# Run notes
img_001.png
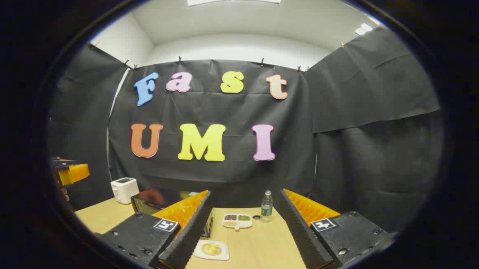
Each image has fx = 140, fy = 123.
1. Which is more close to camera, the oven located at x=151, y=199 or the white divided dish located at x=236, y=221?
oven
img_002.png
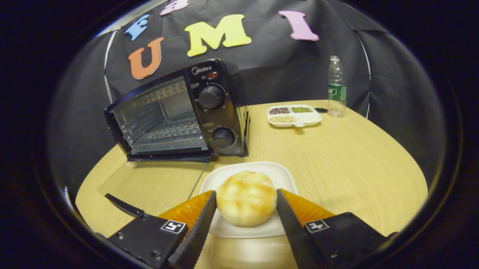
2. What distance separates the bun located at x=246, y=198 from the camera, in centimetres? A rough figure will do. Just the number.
11
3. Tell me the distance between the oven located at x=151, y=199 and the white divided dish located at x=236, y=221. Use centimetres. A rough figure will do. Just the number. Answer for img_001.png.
45
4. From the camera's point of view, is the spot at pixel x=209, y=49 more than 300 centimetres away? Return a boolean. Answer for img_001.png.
false
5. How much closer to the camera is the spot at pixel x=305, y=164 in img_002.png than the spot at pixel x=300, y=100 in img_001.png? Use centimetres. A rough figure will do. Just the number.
89
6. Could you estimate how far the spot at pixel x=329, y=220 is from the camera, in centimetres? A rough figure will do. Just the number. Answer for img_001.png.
6
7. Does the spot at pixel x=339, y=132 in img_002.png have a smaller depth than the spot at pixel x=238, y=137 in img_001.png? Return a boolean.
true
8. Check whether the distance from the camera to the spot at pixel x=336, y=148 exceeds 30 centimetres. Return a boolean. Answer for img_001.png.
true
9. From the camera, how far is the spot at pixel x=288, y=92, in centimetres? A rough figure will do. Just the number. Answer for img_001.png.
110
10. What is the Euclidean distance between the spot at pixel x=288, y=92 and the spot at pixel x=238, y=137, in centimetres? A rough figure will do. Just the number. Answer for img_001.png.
66
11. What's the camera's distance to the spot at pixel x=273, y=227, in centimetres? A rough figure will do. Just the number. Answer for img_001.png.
49
